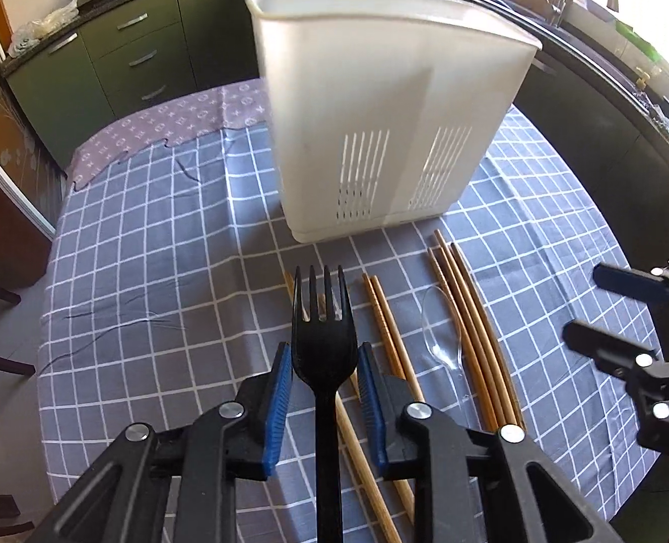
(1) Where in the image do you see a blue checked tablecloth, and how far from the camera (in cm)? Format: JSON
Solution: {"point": [165, 259], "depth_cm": 21.0}
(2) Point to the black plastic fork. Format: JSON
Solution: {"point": [325, 350]}
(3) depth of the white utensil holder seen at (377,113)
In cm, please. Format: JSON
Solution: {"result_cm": 13.0}
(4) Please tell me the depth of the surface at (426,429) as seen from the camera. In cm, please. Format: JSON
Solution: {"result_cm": 7.0}
